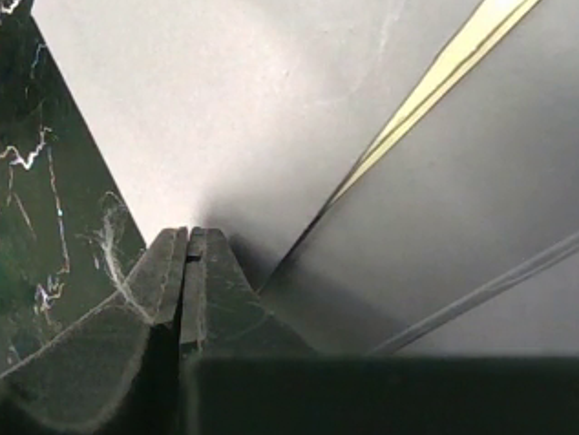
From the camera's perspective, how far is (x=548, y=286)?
0.314 feet

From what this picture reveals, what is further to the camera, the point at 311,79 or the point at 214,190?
the point at 214,190

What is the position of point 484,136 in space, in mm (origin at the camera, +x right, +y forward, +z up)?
(23, 95, 10)

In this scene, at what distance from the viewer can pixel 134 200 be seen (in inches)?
6.84

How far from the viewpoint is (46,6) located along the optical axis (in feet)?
0.599

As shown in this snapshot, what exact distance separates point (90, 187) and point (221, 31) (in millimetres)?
79

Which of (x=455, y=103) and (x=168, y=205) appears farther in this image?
(x=168, y=205)

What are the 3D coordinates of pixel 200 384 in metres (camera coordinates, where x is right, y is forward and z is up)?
(-0.004, 0.034, -0.007)

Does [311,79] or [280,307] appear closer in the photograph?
[311,79]

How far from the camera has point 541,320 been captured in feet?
0.322

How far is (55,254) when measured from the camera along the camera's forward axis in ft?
0.749

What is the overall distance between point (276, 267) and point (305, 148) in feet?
0.084

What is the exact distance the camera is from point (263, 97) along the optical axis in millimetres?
126

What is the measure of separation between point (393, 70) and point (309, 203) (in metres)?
0.030

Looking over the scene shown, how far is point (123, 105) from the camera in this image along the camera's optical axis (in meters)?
0.165

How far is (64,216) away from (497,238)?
0.145 meters

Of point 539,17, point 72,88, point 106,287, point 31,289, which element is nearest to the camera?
point 539,17

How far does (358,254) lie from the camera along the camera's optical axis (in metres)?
0.120

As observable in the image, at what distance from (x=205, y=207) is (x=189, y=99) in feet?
0.069

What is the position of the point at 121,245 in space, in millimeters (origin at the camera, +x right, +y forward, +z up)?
(-41, 189, -7)

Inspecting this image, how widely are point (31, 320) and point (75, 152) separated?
91 mm

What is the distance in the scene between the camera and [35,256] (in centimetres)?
24.2

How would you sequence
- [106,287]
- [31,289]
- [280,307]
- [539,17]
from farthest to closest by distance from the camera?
[31,289] > [106,287] > [280,307] > [539,17]
